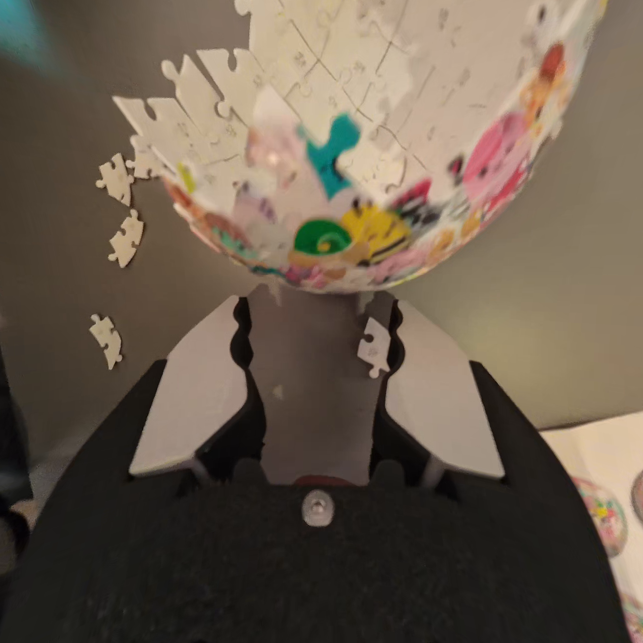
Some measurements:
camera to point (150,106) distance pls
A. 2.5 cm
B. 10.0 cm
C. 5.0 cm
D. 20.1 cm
B
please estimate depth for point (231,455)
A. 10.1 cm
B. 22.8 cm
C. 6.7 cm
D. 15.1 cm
C
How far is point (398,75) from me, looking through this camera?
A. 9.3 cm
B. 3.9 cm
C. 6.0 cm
C
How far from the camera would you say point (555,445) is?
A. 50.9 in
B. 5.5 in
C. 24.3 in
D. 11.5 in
B
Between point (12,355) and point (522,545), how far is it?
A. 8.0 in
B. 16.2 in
B
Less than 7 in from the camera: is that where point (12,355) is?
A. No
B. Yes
A
